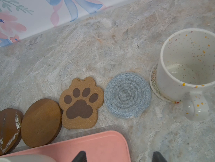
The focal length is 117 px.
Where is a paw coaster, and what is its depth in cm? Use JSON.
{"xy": [81, 102], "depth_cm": 28.3}
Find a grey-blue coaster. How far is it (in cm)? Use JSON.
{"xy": [128, 95], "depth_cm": 26.5}
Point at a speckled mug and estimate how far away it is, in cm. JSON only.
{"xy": [193, 66], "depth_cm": 23.4}
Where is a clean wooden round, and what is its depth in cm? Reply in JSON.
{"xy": [41, 122], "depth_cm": 28.3}
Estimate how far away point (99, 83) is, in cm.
29.7
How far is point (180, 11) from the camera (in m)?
0.316
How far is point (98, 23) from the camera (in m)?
0.366
